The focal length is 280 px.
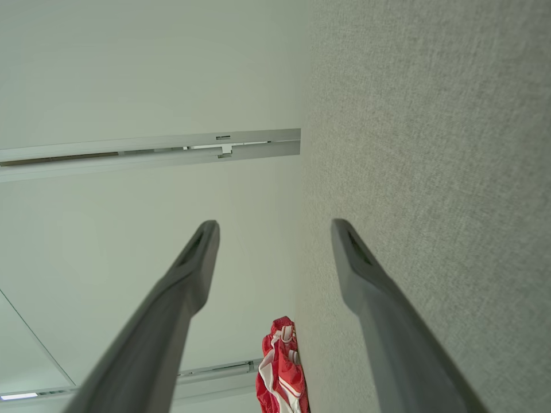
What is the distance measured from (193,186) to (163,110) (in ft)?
0.700

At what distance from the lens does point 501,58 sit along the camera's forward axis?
109mm

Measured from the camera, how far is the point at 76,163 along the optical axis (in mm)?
681

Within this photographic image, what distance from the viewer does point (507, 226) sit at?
0.118 meters

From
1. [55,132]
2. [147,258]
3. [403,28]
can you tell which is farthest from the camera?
[147,258]

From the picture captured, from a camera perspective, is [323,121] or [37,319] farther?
[37,319]

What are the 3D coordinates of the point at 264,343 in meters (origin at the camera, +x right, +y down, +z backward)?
(-0.025, 0.330, -0.679)

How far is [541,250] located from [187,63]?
26.50 inches

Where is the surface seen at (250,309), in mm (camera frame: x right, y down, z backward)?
(-96, 400, -1092)

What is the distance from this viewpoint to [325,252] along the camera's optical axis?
1.072ft

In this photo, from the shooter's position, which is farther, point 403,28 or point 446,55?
point 403,28

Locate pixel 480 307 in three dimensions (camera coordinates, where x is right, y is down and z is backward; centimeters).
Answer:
(9.7, 4.8, -13.5)

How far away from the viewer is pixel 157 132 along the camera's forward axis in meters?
0.679

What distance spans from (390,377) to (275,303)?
1.090 metres

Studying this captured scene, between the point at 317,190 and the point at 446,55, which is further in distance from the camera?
the point at 317,190

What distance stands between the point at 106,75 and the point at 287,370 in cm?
73.8

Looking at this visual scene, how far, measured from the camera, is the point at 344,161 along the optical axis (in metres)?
0.254

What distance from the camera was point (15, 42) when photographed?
54.0 centimetres

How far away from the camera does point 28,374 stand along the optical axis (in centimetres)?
102.9

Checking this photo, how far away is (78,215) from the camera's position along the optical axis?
2.483 ft

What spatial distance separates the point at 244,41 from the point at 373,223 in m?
0.561

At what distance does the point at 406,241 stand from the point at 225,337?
1.149 meters

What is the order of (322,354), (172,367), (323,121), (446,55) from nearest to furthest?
(172,367) < (446,55) < (323,121) < (322,354)
